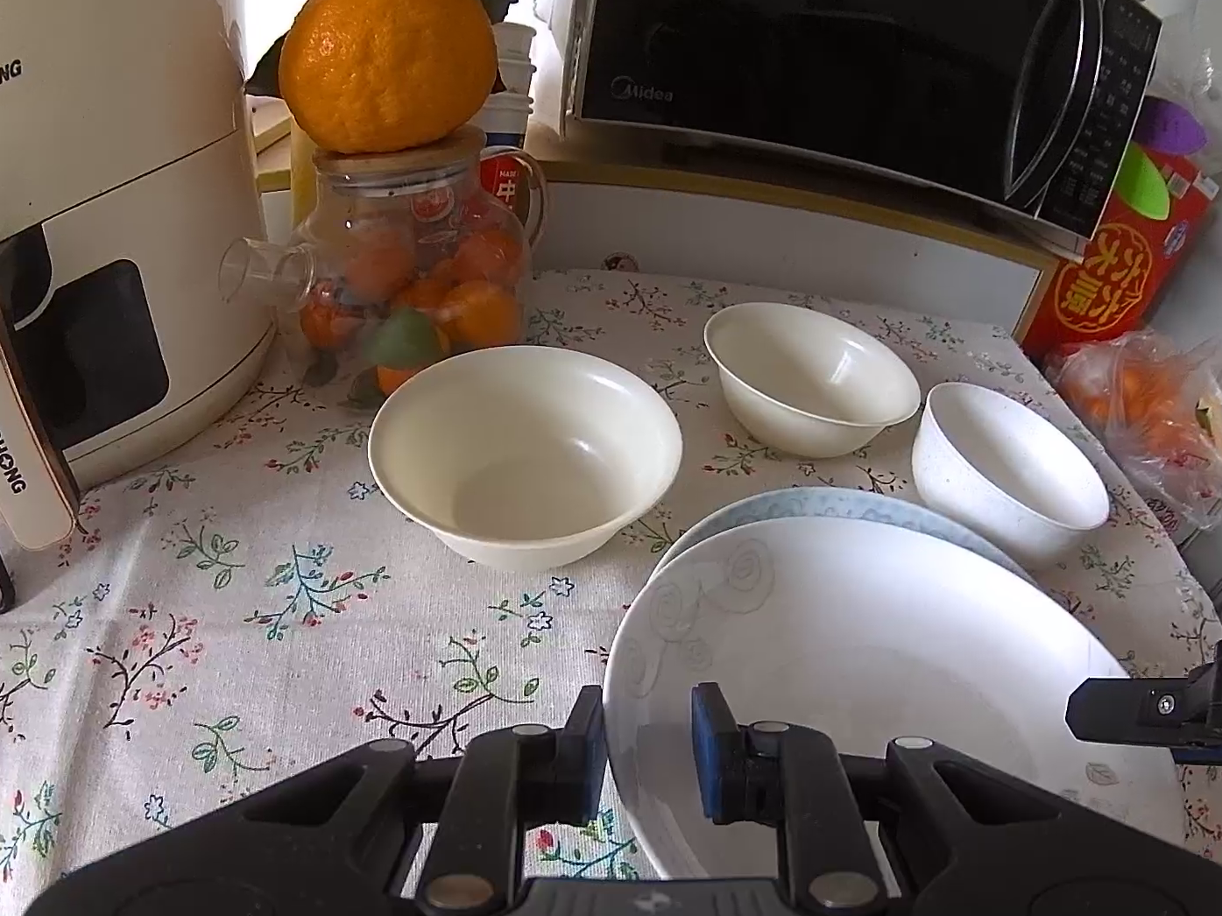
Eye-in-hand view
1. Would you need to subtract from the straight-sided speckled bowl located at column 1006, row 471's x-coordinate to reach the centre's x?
yes
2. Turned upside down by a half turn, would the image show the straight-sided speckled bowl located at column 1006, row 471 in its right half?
no
